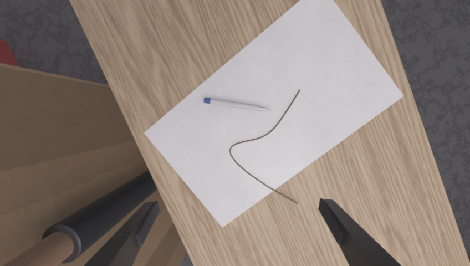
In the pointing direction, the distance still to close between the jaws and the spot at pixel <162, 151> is 25.8 centimetres.
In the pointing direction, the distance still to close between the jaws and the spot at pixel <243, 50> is 29.8 centimetres.
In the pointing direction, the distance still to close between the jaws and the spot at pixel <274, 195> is 22.5 centimetres.
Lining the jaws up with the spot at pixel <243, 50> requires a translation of 1.2 centimetres right and 10.3 centimetres up.
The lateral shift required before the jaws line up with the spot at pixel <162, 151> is 15.4 centimetres left.
